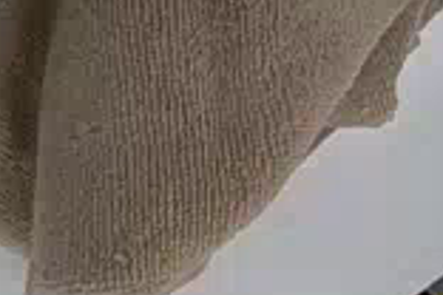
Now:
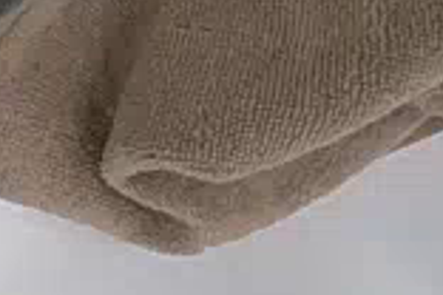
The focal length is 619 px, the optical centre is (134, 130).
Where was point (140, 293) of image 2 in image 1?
out of view
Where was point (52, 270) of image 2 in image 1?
out of view
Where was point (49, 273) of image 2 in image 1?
out of view
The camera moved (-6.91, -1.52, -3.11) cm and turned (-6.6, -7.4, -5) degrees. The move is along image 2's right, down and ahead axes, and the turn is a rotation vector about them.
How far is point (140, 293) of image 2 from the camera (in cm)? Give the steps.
In image 1: out of view, so can't triangulate
Depth ≈ 32.8 cm
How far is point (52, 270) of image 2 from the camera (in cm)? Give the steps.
In image 1: out of view, so can't triangulate
Depth ≈ 29.7 cm
